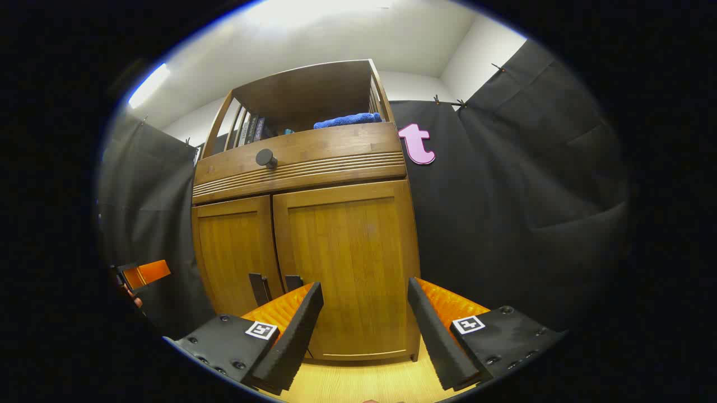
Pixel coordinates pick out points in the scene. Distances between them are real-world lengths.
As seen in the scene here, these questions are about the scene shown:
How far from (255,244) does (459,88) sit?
1.718m

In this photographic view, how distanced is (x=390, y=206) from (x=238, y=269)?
349 mm

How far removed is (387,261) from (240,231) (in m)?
0.299

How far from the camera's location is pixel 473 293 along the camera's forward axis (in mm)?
683

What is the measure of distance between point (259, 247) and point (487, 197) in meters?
0.933

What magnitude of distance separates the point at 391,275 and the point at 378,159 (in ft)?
0.751

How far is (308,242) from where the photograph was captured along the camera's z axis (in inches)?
11.56

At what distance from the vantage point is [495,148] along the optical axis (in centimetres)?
63.5

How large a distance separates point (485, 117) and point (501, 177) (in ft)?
1.224

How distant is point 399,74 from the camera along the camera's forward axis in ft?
3.818

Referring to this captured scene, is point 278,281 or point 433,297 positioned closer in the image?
point 433,297

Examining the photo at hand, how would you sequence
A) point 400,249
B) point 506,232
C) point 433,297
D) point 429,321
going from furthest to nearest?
1. point 506,232
2. point 400,249
3. point 433,297
4. point 429,321

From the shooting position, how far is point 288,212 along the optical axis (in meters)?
0.301

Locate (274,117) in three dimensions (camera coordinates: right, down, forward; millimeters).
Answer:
(-399, -466, 670)

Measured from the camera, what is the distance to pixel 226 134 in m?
0.900

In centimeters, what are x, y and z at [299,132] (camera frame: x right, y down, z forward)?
(-12.6, -17.3, 33.0)

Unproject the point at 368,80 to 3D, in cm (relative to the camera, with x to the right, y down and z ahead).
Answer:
(3.2, -50.3, 48.4)

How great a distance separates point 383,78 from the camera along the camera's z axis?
1.165m

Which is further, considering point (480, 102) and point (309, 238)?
point (480, 102)

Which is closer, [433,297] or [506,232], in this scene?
[433,297]

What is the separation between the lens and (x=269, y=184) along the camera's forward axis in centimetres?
30.9

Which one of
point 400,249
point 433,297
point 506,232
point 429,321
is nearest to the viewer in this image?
point 429,321

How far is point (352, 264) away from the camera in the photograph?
286 millimetres
